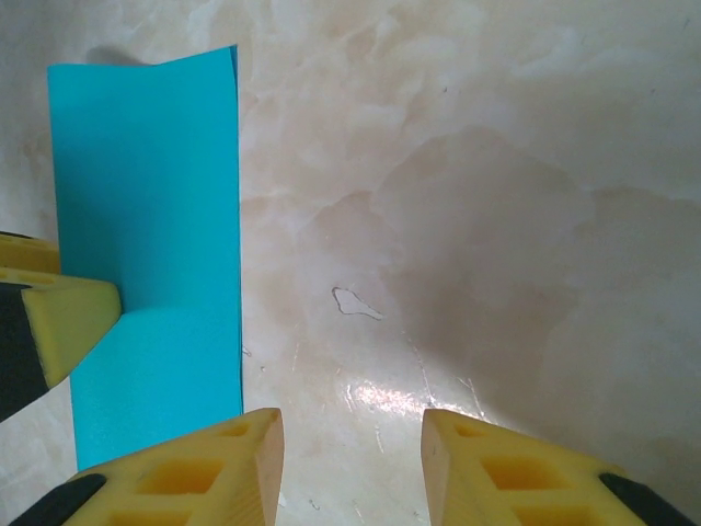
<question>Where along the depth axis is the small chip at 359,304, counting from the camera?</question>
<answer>About 0.12 m.</answer>
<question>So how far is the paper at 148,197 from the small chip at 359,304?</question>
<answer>About 0.10 m.</answer>
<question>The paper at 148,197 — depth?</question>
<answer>About 0.16 m.</answer>
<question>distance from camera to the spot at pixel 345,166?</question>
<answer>About 0.12 m.</answer>
